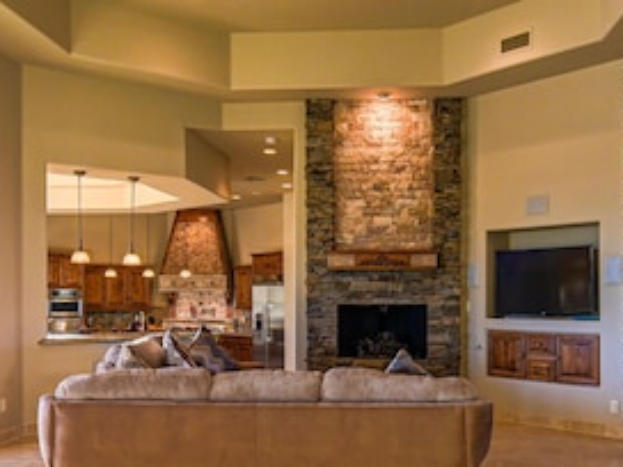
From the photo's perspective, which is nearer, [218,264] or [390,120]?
[390,120]

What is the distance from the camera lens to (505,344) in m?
7.10

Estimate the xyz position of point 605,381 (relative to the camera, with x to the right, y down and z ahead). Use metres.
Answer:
(2.83, 1.42, 6.27)

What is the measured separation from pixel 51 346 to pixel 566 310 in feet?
16.6

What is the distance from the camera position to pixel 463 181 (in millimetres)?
7531

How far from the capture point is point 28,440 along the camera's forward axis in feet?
20.6

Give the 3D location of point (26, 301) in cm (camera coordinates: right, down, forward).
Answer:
(-266, 67, 666)

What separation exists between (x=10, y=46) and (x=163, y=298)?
7572mm

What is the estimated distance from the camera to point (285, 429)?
3.20 m

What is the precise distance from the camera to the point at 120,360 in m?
4.56

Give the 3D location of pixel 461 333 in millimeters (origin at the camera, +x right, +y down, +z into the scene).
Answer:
(1657, 1109, 7342)

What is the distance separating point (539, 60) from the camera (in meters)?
6.46

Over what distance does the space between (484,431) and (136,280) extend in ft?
34.8

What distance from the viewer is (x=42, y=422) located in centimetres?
334

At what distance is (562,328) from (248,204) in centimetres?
765

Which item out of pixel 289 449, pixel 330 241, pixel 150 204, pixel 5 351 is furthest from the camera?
pixel 150 204

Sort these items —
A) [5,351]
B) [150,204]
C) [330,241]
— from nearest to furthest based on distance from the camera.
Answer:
[5,351], [330,241], [150,204]

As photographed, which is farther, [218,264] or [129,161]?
[218,264]

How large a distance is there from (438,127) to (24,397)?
502 cm

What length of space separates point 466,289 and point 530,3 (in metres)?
2.92

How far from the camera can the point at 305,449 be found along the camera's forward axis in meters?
3.18

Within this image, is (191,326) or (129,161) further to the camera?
(191,326)

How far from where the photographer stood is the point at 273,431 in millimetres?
3208
